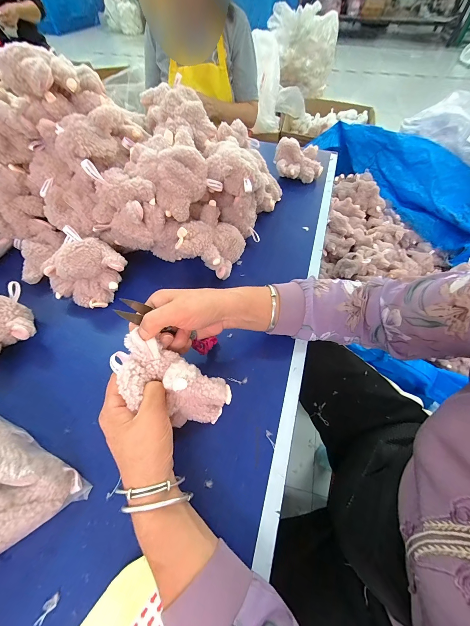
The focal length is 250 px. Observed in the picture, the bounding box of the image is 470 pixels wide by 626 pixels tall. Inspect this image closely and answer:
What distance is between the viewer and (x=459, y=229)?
3.241ft

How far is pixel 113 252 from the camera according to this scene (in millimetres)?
382

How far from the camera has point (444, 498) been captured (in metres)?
0.23

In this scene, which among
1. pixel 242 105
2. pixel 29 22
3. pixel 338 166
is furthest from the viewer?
pixel 29 22

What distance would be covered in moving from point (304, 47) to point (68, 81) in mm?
1760

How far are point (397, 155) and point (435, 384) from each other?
98.0cm

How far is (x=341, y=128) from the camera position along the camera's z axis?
113.0 cm

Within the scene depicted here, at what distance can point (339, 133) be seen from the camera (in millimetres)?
1129

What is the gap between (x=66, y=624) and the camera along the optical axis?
0.758 feet

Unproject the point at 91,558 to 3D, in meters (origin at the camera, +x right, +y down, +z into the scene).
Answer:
(-0.147, 0.252, 0.255)

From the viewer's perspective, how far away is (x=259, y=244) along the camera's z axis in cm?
49.5

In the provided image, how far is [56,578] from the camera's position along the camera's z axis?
248 millimetres

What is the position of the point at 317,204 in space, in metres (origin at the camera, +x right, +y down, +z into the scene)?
(0.196, -0.257, 0.588)

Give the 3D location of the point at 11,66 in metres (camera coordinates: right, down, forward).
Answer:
(-0.283, -0.314, 0.315)

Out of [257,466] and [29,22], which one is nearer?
[257,466]

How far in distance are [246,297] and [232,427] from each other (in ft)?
0.56

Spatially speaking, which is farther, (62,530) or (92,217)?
(92,217)

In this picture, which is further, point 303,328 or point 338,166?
point 338,166

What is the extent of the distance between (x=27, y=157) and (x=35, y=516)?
1.618 ft

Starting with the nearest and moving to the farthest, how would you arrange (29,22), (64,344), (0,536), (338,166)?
(0,536) < (64,344) < (338,166) < (29,22)

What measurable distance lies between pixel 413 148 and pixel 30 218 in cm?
138.8

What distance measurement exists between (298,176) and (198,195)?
1.084 ft

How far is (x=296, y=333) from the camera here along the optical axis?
0.36 m
